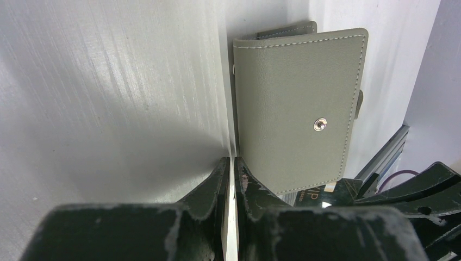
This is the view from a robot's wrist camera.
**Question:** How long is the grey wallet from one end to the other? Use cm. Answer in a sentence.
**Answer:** I'd guess 11.3 cm.

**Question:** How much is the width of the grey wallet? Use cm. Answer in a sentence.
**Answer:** That'd be about 7.6 cm.

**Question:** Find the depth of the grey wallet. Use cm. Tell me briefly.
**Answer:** About 12.2 cm.

